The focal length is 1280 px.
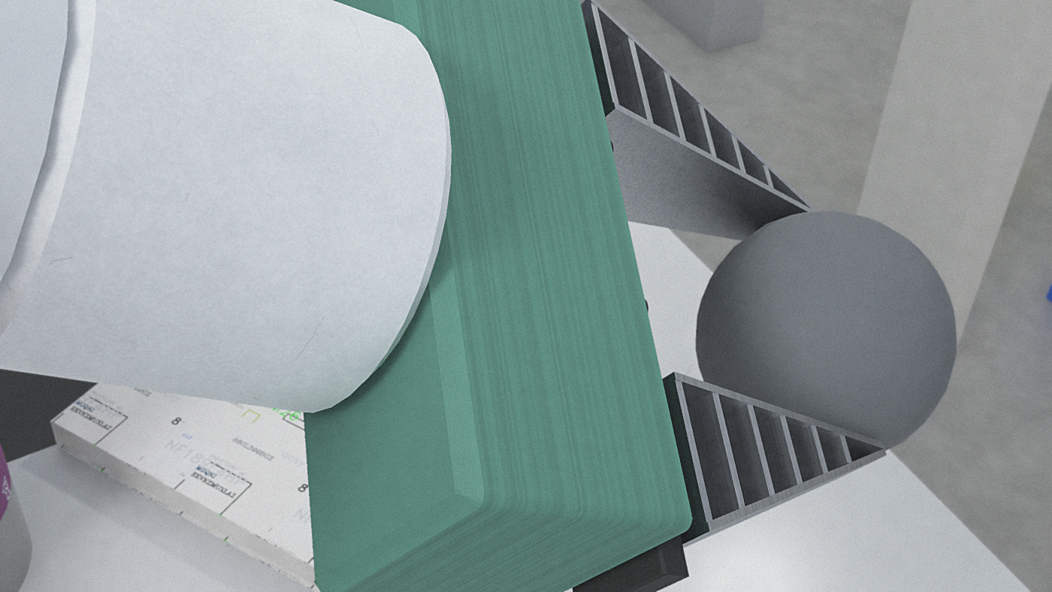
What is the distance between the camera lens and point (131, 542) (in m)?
0.541

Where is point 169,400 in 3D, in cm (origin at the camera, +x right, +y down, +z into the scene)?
(-16.1, 4.7, 57.9)

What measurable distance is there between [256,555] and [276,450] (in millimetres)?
47

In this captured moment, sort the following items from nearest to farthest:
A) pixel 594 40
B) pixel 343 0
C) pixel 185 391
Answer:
pixel 185 391
pixel 343 0
pixel 594 40

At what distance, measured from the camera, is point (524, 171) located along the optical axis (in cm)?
21.3

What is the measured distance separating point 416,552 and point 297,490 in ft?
1.199

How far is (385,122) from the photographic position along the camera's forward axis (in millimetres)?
183

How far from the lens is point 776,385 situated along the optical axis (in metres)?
0.264

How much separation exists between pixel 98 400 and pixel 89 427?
1.7cm

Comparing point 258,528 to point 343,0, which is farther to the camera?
point 258,528

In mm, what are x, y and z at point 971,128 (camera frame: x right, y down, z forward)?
(563, -211, 1616)

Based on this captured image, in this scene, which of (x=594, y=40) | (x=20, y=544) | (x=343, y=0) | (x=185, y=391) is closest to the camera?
(x=185, y=391)

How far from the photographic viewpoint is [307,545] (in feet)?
1.708

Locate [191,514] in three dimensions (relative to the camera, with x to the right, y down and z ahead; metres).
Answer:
(-0.143, 0.094, 0.549)

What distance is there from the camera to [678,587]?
53.4 centimetres

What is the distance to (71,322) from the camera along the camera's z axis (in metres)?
0.168

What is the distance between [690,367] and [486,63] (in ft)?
1.413

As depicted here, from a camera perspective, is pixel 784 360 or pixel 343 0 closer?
pixel 343 0

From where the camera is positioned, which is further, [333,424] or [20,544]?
[20,544]

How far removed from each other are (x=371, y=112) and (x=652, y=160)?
0.096 metres

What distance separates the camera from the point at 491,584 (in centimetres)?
20.9

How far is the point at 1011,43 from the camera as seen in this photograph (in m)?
1.520

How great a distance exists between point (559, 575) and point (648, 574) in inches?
0.57
